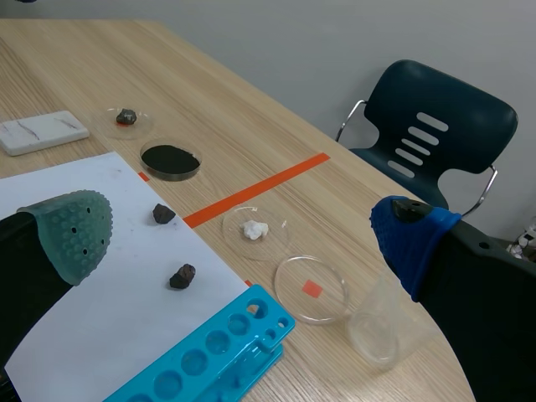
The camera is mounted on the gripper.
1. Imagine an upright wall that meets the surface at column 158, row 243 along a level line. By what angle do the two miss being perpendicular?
0°
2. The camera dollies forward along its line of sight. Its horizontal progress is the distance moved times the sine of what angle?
49°
